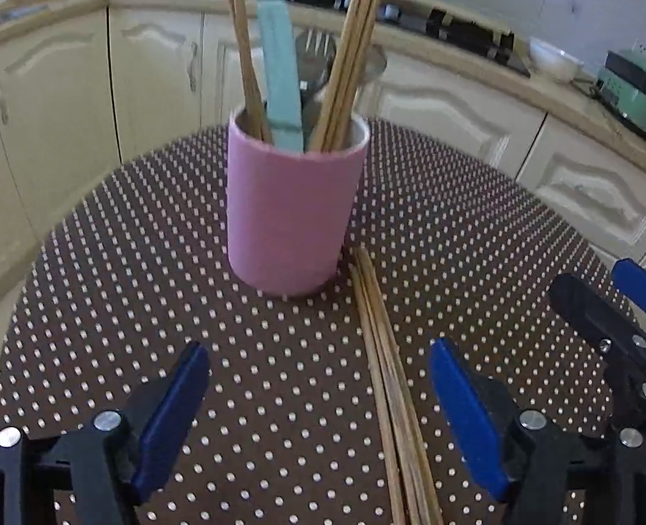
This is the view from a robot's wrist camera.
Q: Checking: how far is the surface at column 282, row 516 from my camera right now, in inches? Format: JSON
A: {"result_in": 6.2}
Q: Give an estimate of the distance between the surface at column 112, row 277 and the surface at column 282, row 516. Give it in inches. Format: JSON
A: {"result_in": 7.5}
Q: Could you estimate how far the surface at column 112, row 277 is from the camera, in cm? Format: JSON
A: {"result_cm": 23.3}
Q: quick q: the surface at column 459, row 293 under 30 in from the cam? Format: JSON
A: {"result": true}
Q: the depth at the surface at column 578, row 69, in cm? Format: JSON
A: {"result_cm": 63.7}
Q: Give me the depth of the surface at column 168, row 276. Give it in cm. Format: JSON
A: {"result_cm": 24.3}
